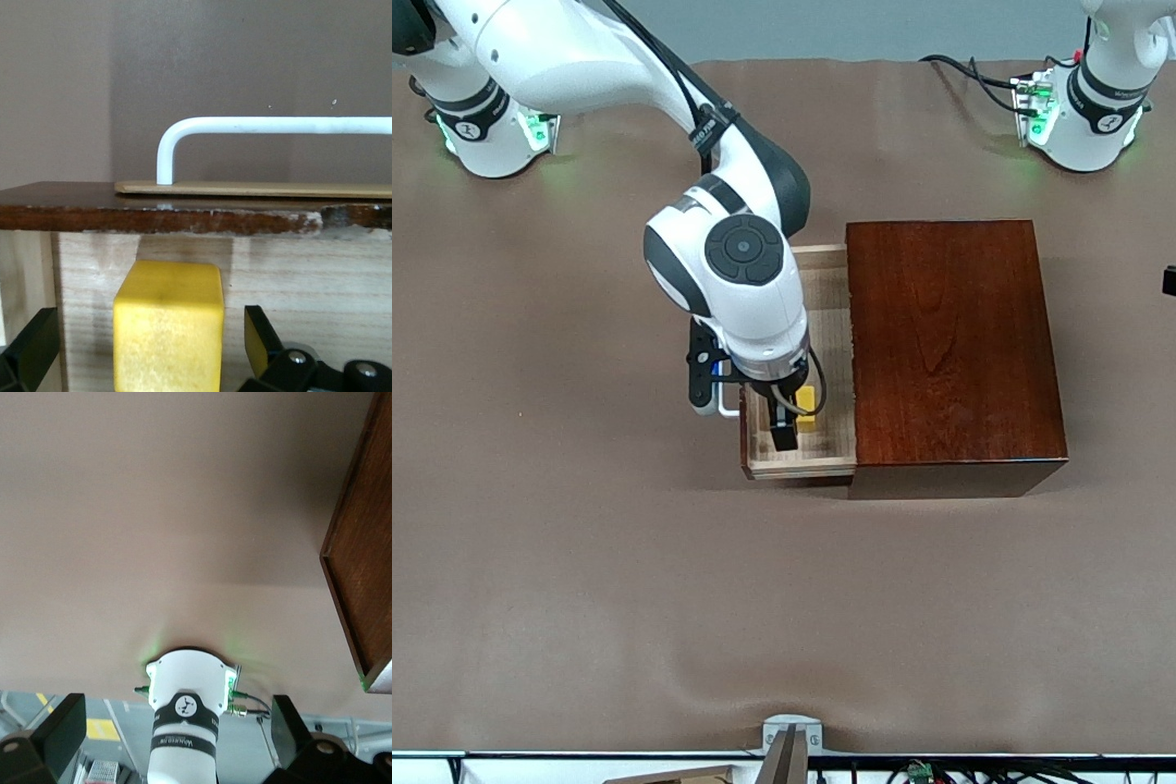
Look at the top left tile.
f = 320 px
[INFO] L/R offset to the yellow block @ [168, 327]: 0.3 inches to the right
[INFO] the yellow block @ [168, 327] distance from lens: 5.5 inches
